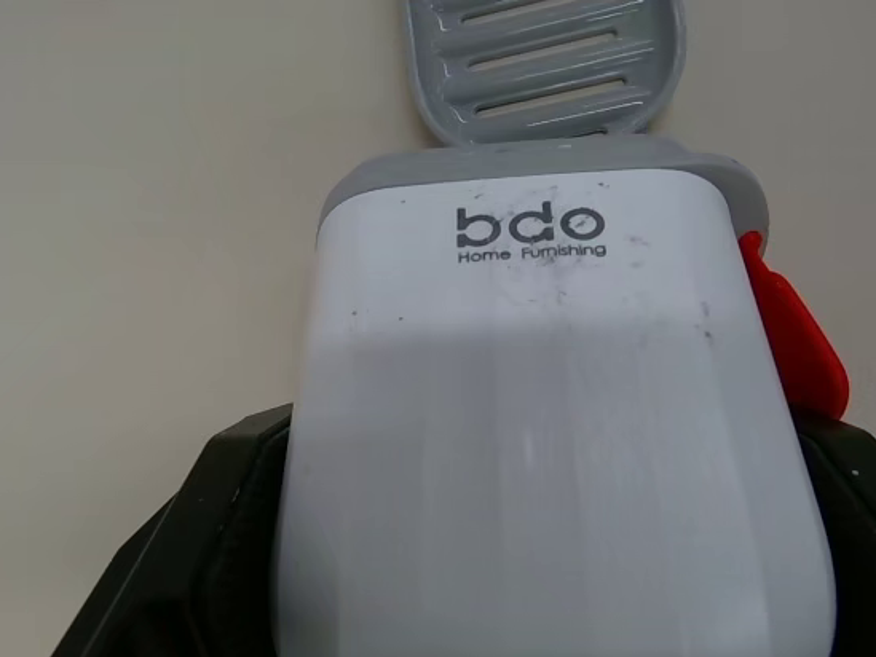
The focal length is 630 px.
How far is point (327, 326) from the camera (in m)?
0.077
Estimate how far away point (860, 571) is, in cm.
6.4
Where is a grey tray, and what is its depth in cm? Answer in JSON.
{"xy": [548, 64], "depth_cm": 12.8}
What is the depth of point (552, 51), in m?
0.128
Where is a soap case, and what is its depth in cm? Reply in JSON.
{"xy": [551, 479], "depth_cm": 6.4}
